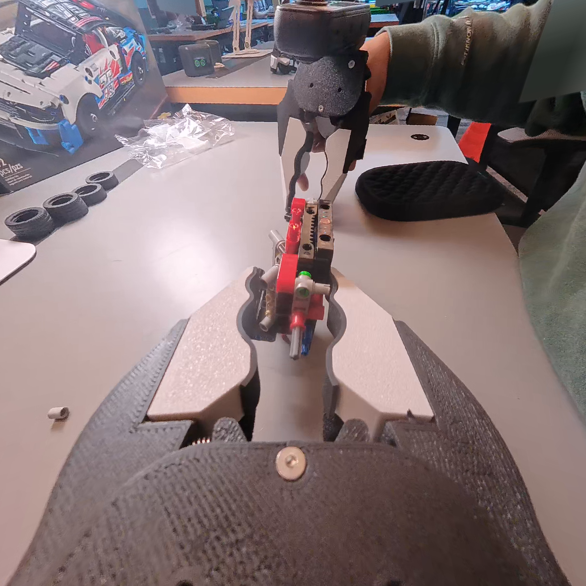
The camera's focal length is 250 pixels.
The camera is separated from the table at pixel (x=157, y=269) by 10.8 inches.
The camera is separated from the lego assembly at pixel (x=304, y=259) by 4.7 inches.
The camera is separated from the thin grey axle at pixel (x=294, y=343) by 4.5 inches.
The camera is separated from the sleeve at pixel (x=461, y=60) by 10.6 inches.
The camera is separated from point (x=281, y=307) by 4.8 inches.
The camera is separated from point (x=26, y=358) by 8.2 inches.
